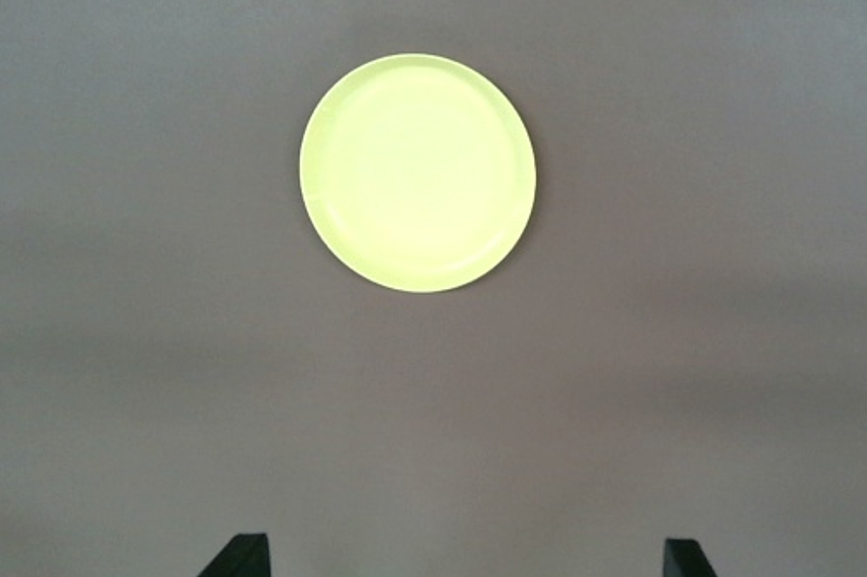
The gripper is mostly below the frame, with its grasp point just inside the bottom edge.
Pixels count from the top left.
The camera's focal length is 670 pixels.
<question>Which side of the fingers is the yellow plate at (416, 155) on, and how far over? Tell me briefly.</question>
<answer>Estimate: 2.6 inches to the left.</answer>
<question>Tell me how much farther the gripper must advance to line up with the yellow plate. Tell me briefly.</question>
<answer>Roughly 15.2 inches.</answer>
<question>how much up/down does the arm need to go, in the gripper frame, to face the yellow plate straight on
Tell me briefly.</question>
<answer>Should be 5.5 inches up.</answer>
